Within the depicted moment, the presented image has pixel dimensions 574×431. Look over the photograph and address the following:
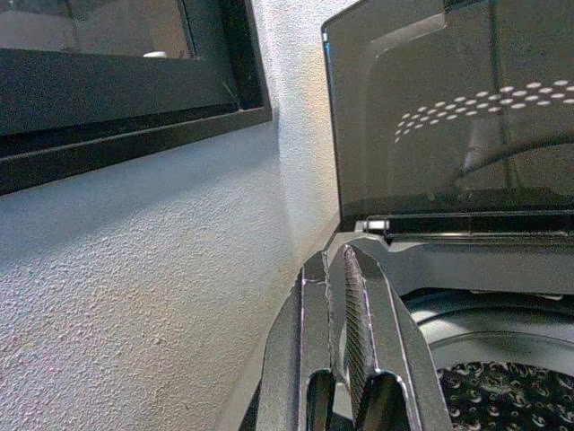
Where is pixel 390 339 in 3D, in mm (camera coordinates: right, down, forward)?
(20, 25, 73)

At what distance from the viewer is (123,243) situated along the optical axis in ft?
1.227

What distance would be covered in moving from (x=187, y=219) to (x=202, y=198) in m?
0.043

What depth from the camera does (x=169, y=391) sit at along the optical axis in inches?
16.49

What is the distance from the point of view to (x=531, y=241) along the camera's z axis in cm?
43.2

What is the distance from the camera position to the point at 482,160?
1.474ft

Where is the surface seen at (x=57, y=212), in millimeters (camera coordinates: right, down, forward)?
(-202, -2, 315)

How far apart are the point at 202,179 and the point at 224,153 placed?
0.234 feet

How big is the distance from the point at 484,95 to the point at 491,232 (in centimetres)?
16.9

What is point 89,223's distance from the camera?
0.341 meters

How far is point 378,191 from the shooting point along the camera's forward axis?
507mm

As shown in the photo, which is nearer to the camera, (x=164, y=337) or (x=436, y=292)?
(x=164, y=337)

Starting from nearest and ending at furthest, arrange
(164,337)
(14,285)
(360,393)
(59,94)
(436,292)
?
1. (360,393)
2. (14,285)
3. (59,94)
4. (164,337)
5. (436,292)

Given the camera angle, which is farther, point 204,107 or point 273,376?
point 204,107

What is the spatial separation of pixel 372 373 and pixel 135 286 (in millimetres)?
366

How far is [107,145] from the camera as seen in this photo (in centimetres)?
34.6

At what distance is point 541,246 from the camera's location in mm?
427

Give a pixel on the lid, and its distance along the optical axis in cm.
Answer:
(447, 116), 44.9 cm
